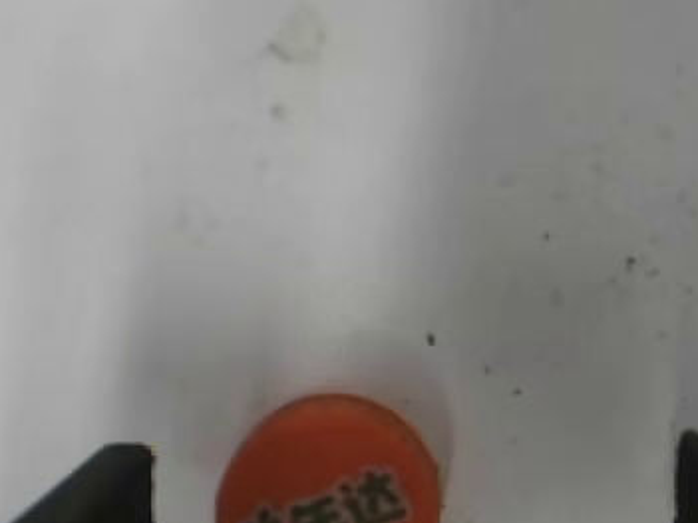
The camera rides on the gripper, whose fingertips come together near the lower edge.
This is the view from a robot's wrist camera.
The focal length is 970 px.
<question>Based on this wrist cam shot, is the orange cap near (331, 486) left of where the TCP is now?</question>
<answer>Yep</answer>
